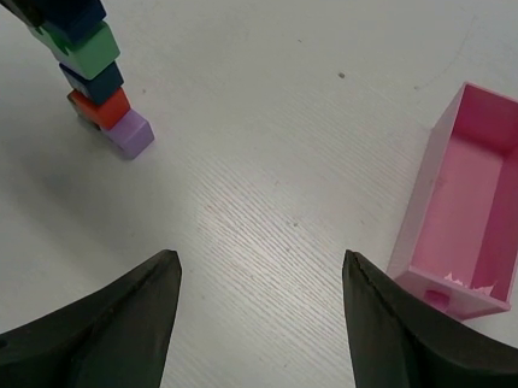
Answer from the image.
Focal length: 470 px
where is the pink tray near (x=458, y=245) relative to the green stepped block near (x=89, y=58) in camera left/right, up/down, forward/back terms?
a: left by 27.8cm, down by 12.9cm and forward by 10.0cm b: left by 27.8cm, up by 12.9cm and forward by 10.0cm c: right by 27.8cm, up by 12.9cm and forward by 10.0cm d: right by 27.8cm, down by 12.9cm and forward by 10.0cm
d

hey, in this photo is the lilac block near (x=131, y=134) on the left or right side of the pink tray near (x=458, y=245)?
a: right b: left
b

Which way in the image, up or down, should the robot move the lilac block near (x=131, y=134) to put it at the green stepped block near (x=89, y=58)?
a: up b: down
a

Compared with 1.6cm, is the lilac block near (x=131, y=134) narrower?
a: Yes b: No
b

